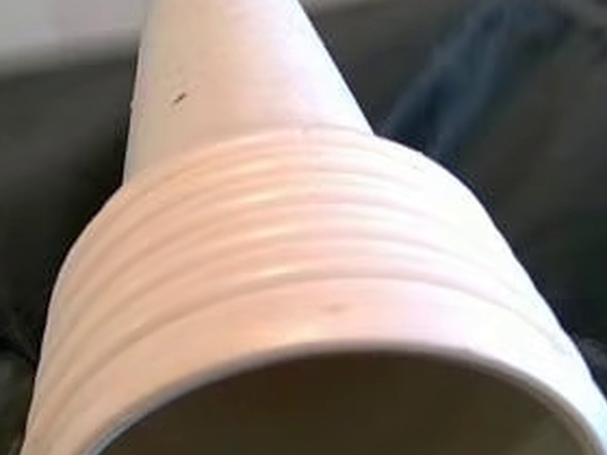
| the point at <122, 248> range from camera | 6.9 centimetres |
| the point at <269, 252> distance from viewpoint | 6.1 centimetres |
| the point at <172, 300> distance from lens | 6.0 centimetres |
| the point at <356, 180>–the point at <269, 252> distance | 1.1 centimetres |
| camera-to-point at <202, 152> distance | 7.2 centimetres |
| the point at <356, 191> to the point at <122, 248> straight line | 1.9 centimetres |
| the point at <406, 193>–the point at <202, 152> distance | 1.7 centimetres |
